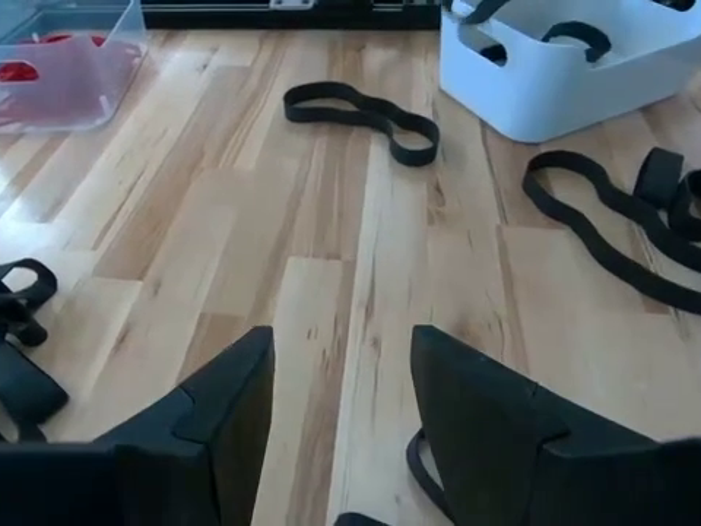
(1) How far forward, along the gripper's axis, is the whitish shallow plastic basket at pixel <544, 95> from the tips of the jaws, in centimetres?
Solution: Close to 26.0cm.
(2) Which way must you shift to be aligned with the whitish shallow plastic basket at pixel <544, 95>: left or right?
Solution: My answer: right.
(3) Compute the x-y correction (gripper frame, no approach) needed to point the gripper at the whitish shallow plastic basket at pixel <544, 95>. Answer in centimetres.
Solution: Move the gripper 15.9cm right and 5.6cm up.
